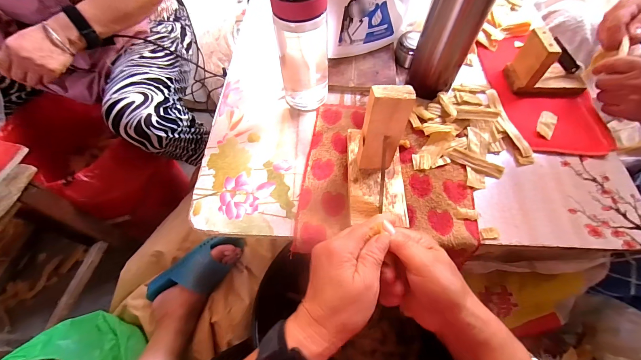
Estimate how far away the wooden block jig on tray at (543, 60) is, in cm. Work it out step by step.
Edge pixels: (533, 28), (578, 94)
True size ≈ 12.5 cm
Apparent size = √((578 - 533)² + (94 - 28)²) = 80 px
Focal length ≈ 290 px
Depth = focal length × true size / apparent size = 290 × 12.5 / 80 = 45.3 cm
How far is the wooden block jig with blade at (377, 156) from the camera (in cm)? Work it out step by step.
Edge pixels: (382, 84), (375, 215)
True size ≈ 15.2 cm
Apparent size = √((382 - 375)² + (215 - 84)²) = 131 px
Depth = focal length × true size / apparent size = 290 × 15.2 / 131 = 33.6 cm
